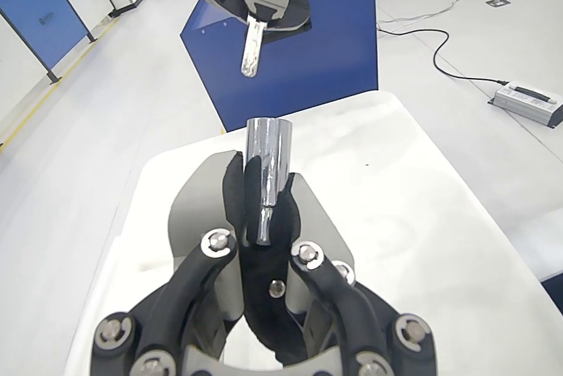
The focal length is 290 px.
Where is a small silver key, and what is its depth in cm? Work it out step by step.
Position in the image: (257, 26)
Opposite edges: (250, 76), (257, 20)
Size in the image = √((257 − 250)² + (76 − 20)²) = 56 px
Actual size ≈ 2.7 cm
Distance from the camera = focal length × actual size ÷ size in the image = 290 × 2.7 ÷ 56 = 14.0 cm
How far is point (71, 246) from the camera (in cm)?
147.7
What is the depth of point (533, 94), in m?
1.192
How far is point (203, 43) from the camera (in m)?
0.618
